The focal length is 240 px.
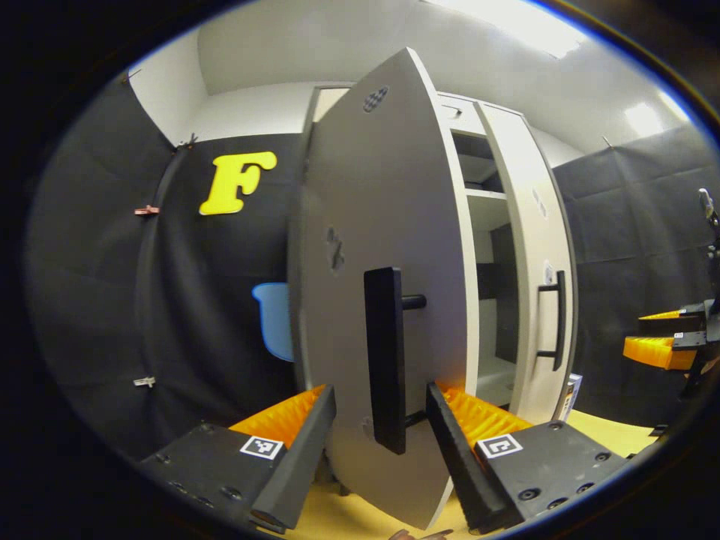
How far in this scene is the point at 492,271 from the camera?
0.683 metres

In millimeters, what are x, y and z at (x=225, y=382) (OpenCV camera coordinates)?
(-600, 546, 822)

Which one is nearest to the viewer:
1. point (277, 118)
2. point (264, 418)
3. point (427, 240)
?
point (264, 418)

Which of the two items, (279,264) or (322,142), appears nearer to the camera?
(322,142)

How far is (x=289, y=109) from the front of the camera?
117.2cm

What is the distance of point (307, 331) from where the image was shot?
375 millimetres

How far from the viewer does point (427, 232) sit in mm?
153

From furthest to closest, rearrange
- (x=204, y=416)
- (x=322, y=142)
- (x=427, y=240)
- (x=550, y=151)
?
1. (x=550, y=151)
2. (x=204, y=416)
3. (x=322, y=142)
4. (x=427, y=240)

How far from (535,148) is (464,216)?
1.936 feet

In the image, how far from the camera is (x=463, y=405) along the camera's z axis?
3.83 inches

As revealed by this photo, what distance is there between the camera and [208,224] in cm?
89.1

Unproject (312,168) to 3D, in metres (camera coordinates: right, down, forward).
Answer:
(-0.088, -0.206, 0.389)

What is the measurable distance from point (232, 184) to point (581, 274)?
5.920ft

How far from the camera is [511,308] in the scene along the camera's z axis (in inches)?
23.76

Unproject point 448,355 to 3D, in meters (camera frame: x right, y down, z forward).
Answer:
(0.052, 0.058, 0.129)

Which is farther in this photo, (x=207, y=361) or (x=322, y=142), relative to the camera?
(x=207, y=361)

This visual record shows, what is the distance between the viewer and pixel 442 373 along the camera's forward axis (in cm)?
13.1

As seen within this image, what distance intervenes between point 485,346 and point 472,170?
2.077 feet

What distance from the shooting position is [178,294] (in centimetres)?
78.8

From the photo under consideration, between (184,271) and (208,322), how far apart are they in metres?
0.265

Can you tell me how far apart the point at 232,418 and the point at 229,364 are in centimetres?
31.5

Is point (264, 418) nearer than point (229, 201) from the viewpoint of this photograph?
Yes

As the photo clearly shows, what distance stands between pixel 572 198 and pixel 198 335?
1.976 metres
